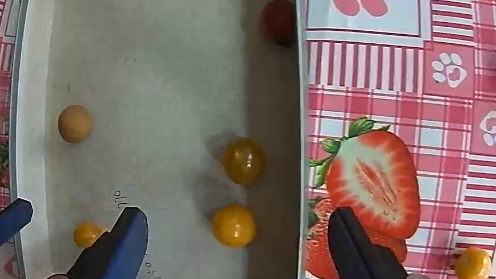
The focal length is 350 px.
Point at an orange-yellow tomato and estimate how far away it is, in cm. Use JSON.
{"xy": [232, 225], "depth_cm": 17.4}
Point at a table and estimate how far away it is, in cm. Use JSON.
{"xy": [445, 10], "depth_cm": 16.0}
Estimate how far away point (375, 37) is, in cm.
17.4
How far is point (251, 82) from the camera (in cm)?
19.4
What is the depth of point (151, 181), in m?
0.212
